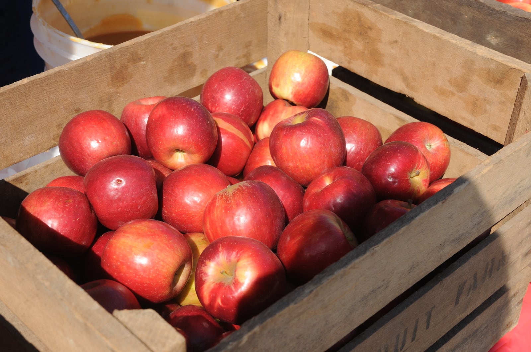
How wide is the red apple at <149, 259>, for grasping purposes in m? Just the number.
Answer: 0.075
